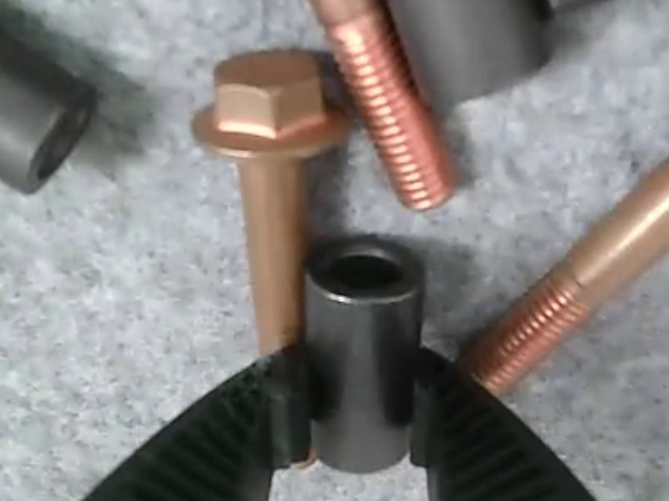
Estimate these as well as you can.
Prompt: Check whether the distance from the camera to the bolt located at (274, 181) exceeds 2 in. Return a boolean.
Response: True

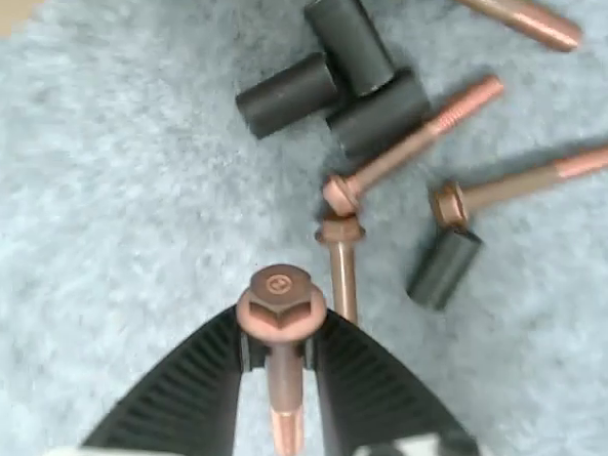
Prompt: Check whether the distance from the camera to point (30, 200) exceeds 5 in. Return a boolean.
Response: True

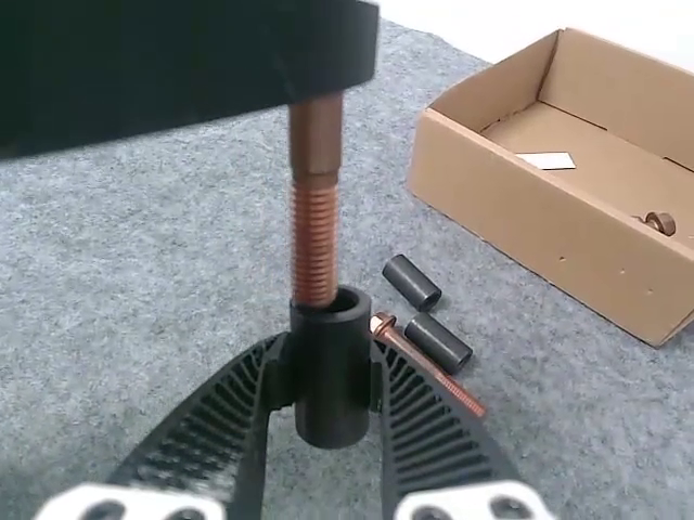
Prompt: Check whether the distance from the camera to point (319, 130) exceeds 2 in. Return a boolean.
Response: True

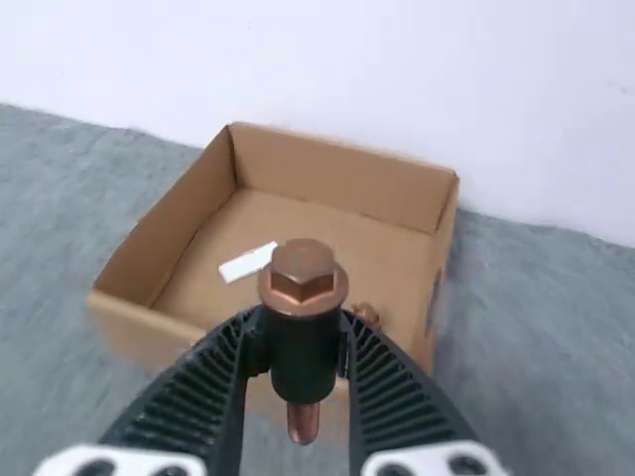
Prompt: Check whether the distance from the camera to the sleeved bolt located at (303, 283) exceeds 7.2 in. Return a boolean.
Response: False

